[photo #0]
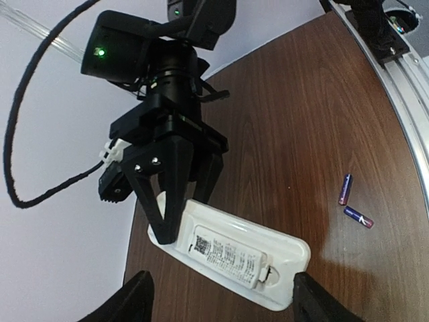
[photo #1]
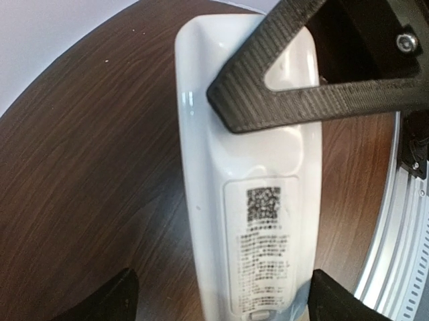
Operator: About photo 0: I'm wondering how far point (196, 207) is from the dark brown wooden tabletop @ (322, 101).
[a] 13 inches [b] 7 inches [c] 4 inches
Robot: [a] 13 inches
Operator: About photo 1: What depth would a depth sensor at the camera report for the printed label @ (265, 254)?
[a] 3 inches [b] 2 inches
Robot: [a] 3 inches
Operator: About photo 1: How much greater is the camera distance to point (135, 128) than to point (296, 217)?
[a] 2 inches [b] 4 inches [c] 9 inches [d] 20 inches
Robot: [c] 9 inches
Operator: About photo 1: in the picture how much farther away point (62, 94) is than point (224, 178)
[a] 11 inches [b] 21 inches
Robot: [a] 11 inches
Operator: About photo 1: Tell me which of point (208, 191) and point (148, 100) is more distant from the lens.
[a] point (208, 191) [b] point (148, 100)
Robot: [b] point (148, 100)
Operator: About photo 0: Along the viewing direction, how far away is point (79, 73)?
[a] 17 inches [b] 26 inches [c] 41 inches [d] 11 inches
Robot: [b] 26 inches
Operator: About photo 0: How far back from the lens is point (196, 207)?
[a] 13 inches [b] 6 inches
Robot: [b] 6 inches
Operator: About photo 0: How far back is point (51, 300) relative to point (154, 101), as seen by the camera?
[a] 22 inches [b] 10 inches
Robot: [b] 10 inches
